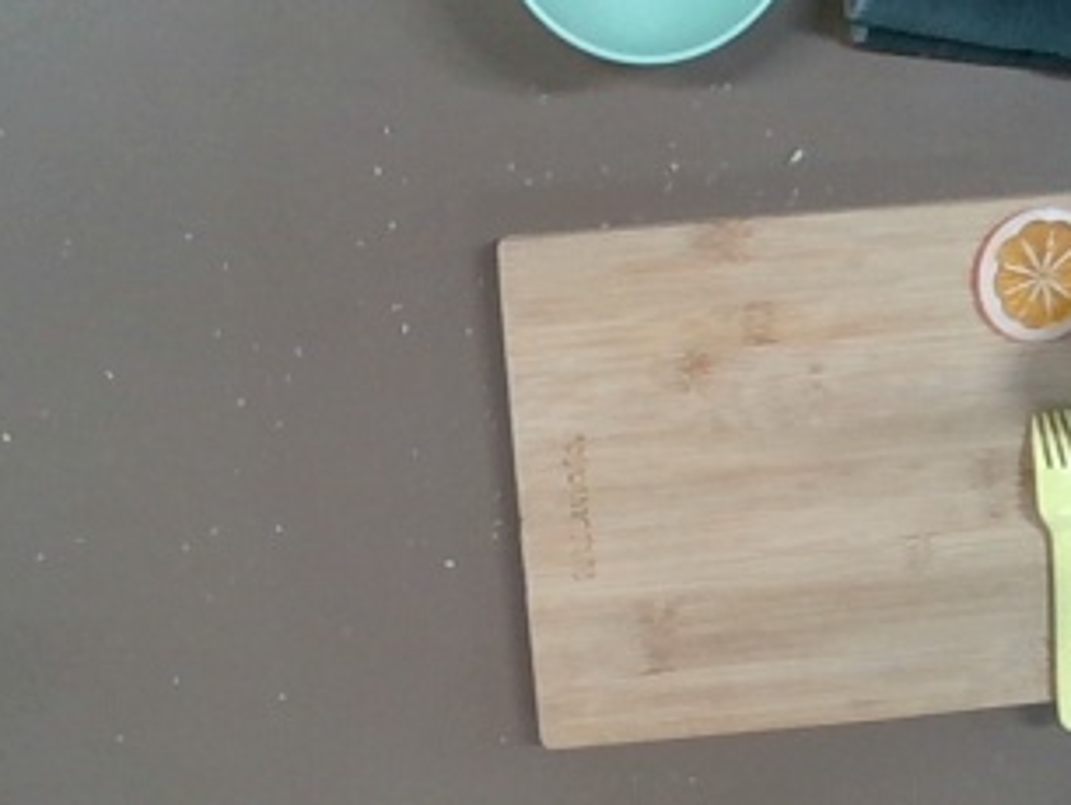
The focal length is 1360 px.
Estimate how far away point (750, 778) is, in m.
0.659
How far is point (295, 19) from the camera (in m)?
0.560
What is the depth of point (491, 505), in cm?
61.8
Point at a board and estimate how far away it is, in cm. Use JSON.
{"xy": [824, 477], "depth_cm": 60.5}
